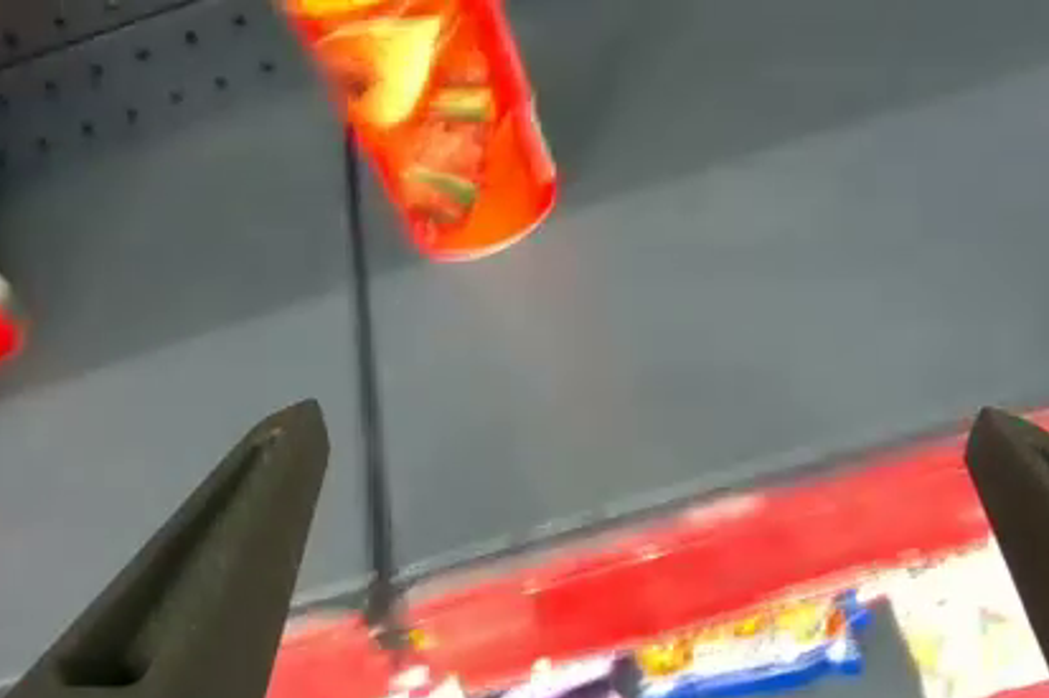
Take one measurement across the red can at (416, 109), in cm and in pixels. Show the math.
Physical span ≈ 6.5 cm
Edges: (359, 142), (519, 53)
Span in pixels = √((519 - 359)² + (142 - 53)²) = 183 px
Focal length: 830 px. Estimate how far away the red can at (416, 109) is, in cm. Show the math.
Depth = focal length · physical span / span in pixels = 830 · 6.5 / 183 = 29.5 cm
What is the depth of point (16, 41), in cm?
40.1
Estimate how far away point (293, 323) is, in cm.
34.8
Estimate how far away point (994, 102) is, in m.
0.325
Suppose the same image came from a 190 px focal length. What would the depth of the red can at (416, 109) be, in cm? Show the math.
Depth = focal length · physical span / span in pixels = 190 · 6.5 / 183 = 6.7 cm
